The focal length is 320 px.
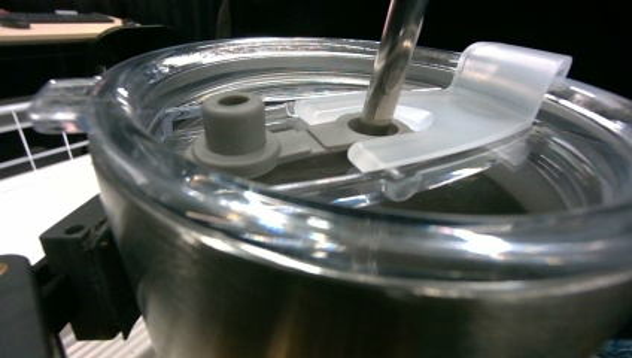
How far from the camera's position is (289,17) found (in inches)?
48.37

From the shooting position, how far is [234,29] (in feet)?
4.61

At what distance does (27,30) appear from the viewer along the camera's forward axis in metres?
1.21

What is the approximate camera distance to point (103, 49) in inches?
51.30

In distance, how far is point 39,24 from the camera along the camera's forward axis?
4.331ft

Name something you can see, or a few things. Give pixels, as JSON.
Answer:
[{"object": "grey rubbery plug", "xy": [233, 123]}, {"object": "clear plastic lid", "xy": [298, 246]}, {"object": "metal straw", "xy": [398, 45]}]

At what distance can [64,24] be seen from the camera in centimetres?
137.7

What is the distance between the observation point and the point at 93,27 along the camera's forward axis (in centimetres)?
139.4
